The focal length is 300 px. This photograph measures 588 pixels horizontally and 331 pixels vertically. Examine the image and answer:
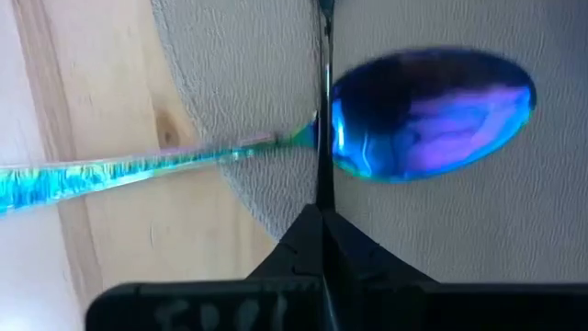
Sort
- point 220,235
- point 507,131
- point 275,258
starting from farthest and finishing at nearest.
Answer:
point 220,235 > point 507,131 > point 275,258

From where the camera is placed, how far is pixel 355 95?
0.099 metres

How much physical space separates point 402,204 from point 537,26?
84mm

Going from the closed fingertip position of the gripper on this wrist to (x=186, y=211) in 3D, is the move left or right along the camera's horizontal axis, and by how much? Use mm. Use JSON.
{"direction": "left", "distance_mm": 53}

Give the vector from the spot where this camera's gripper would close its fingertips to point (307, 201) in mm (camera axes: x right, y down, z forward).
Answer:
(-6, -6, 5)

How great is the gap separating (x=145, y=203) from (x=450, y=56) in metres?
0.119

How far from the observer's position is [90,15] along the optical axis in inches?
4.23

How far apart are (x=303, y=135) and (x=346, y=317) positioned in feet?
0.208

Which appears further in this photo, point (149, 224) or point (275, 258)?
point (149, 224)

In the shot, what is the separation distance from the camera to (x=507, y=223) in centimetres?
11.7

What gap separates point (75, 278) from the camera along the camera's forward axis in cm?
11.6

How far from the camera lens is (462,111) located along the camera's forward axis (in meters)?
0.093

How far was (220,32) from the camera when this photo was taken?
10.9 centimetres

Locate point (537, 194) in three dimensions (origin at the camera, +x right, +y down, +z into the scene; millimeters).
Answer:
(95, 10, 116)

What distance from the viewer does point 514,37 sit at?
11.1 cm

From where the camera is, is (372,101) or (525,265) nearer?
(372,101)

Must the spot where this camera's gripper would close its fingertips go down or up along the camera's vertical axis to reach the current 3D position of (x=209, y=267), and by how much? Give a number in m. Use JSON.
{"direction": "down", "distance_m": 0.020}

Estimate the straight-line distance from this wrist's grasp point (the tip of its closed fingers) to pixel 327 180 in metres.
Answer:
0.014

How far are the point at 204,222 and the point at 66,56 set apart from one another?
7.9cm

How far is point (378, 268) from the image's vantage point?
63 millimetres

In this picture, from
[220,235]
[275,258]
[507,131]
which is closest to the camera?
[275,258]

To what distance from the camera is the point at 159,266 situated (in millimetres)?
116

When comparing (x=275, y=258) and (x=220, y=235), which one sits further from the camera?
(x=220, y=235)

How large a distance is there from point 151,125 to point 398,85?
0.293 ft

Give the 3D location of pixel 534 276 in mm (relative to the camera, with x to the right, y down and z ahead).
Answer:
(96, 44, 119)

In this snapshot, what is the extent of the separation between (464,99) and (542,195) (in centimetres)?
6.0

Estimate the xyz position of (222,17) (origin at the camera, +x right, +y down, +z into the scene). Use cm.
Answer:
(-2.7, -5.5, 10.8)
